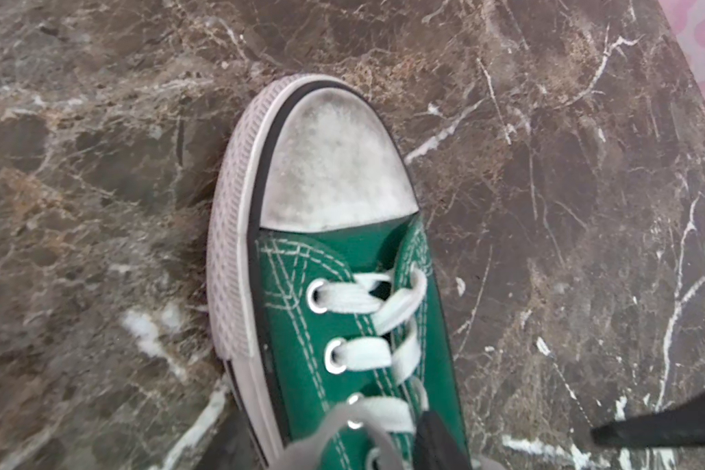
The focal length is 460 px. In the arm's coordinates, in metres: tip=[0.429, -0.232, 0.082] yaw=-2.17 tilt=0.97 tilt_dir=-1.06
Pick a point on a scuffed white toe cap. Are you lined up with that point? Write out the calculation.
Scuffed white toe cap: pixel (336, 184)
Going straight down, the gripper lands at: (202, 413)
Gap right in the picture ≈ 0.023 m
Gap up in the picture ≈ 0.065 m
Picture right, in the arm's axes = (cos(yaw), sin(yaw)) = (cos(-2.17), sin(-2.17)) = (-0.564, -0.826)
Picture up, in the arm's axes = (-sin(yaw), cos(yaw)) = (0.826, -0.564)
Move = gap right × picture right + gap up × picture up = 0.023 × (-0.564, -0.826) + 0.065 × (0.826, -0.564) = (0.041, -0.056) m
Goal = tip + move = (0.429, -0.232) + (0.041, -0.056) = (0.470, -0.288) m
Distance to move = √(0.041² + (-0.056)²) = 0.069 m
Lined up (within 0.02 m)? 0.069 ≥ 0.02, so no
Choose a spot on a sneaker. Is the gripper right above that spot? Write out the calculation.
Sneaker: pixel (327, 313)
Going straight down, the gripper lands at: (202, 413)
Gap right in the picture ≈ 0.022 m
Gap up in the picture ≈ 0.027 m
Picture right, in the arm's axes = (cos(yaw), sin(yaw)) = (cos(-2.17), sin(-2.17)) = (-0.564, -0.826)
Picture up, in the arm's axes = (-sin(yaw), cos(yaw)) = (0.826, -0.564)
Move = gap right × picture right + gap up × picture up = 0.022 × (-0.564, -0.826) + 0.027 × (0.826, -0.564) = (0.010, -0.033) m
Goal = tip + move = (0.429, -0.232) + (0.010, -0.033) = (0.439, -0.265) m
Distance to move = √(0.010² + (-0.033)²) = 0.034 m
Lined up (within 0.02 m)? 0.034 ≥ 0.02, so no
